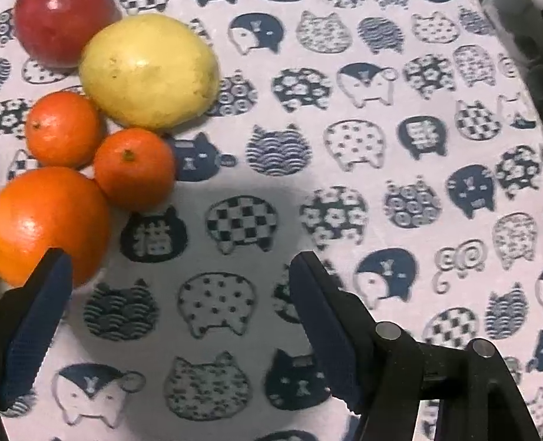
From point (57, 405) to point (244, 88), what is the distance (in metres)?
0.225

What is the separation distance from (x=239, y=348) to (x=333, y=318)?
110 mm

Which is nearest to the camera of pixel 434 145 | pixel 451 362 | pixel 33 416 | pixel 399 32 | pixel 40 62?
pixel 451 362

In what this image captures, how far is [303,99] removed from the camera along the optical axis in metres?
0.235

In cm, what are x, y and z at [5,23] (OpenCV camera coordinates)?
(-20.0, -15.1, 19.4)

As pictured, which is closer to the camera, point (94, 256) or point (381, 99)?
point (94, 256)

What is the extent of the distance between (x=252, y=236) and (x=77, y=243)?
3.84 inches

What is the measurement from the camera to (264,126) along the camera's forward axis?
0.745 feet

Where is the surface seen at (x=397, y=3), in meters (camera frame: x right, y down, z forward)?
(0.119, -0.173, 0.258)

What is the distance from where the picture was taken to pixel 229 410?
17.0 centimetres

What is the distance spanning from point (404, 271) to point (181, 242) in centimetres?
13.4

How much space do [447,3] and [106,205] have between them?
0.320m

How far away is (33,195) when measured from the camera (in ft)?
0.438

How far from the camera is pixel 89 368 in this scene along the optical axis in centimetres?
16.6

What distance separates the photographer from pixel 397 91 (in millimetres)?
245

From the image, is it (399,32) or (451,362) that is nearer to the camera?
(451,362)

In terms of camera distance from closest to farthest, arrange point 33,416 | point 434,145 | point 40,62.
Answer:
point 33,416
point 40,62
point 434,145

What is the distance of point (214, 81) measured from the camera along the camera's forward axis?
0.185 m

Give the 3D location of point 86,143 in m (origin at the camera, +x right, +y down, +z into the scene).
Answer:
(-0.101, -0.041, 0.177)

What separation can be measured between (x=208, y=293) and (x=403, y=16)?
26.1 centimetres

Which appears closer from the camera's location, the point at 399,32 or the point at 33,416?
the point at 33,416

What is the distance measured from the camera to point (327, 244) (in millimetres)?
213

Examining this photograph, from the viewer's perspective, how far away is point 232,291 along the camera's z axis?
0.196 metres
